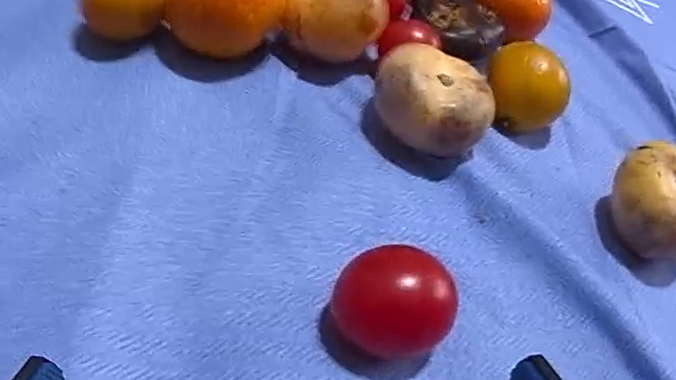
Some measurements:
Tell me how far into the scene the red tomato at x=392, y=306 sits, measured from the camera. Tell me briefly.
Roughly 13.0 centimeters.
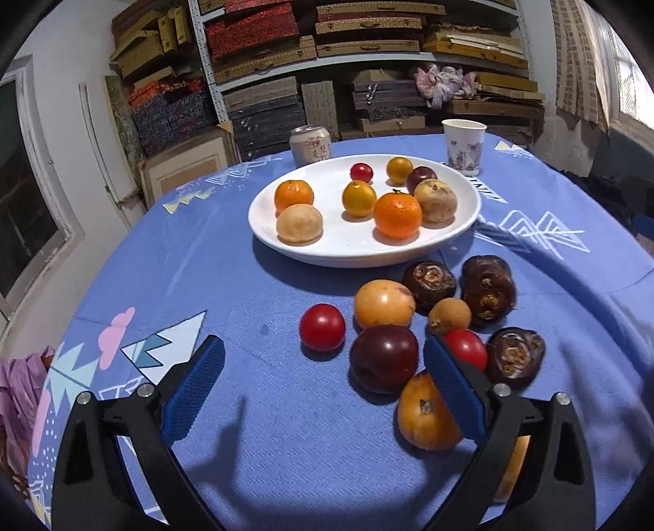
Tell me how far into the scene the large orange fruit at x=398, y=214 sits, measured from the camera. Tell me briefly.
Roughly 20.8 centimeters.
